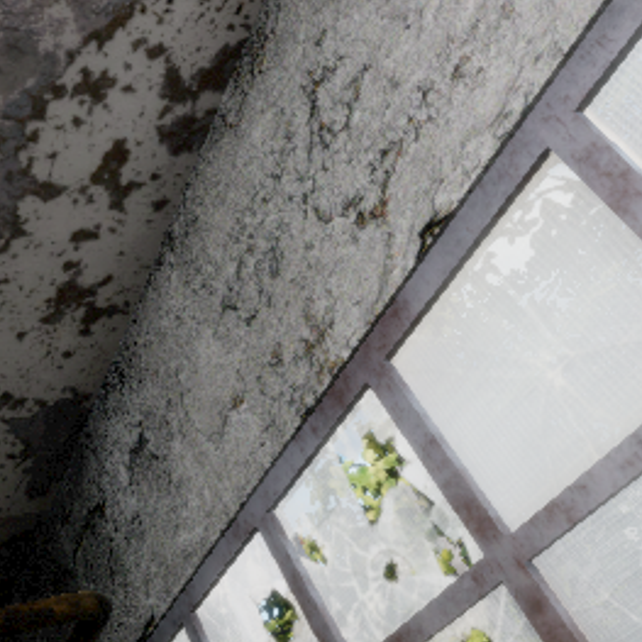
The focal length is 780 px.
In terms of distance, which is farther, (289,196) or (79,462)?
(79,462)

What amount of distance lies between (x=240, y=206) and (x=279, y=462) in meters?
1.51

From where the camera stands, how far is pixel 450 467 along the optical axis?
3.62 m

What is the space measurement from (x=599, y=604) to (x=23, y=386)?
3515 cm

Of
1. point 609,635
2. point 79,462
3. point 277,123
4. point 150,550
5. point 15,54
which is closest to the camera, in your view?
point 15,54

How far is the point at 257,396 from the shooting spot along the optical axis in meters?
4.62

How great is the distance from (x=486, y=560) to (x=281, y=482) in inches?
56.3

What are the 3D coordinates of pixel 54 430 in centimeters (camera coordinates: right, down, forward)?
(-222, 91, 623)

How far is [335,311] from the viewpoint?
4.14 metres

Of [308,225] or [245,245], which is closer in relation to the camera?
[308,225]

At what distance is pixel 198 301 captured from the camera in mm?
5079

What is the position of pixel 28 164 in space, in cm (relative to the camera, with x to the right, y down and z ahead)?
(-166, -85, 446)

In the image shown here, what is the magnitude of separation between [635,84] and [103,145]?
5156 mm

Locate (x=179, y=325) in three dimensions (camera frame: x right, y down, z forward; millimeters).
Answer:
(-961, 54, 5257)

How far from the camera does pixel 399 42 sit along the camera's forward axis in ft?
12.7

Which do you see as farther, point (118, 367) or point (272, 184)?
point (118, 367)

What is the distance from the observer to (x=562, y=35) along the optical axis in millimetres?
3289

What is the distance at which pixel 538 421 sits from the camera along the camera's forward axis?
6.30 metres

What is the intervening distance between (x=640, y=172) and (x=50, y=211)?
3.20 m

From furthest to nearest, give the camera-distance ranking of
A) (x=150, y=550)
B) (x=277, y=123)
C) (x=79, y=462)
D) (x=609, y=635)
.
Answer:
(x=609, y=635), (x=79, y=462), (x=150, y=550), (x=277, y=123)

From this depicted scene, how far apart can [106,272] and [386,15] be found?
7.98 ft

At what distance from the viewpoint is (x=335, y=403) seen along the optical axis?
4.18 m

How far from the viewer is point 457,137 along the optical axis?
11.9ft
